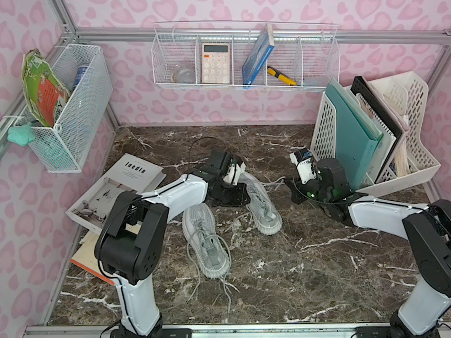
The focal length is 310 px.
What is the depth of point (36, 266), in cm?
81.7
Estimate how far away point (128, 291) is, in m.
0.547
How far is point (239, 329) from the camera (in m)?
0.783
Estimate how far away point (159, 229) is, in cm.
50.9
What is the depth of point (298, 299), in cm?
82.2
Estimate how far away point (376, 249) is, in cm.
90.7
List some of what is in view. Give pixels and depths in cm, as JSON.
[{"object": "teal folder", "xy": [359, 137], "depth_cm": 78.5}, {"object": "blue book in shelf", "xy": [261, 50], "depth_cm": 89.3}, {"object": "clear glass bowl", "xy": [184, 75], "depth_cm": 94.6}, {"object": "mint green hook clip", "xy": [22, 135], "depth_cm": 63.9}, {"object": "yellow black utility knife", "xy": [285, 78], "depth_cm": 99.2}, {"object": "black clipboard folder", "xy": [360, 86], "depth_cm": 91.0}]
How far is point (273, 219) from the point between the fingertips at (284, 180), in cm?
12.2
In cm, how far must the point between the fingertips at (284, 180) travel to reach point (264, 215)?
12.5
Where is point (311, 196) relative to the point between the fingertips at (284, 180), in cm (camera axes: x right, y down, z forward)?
5.9, 3.3, -11.6
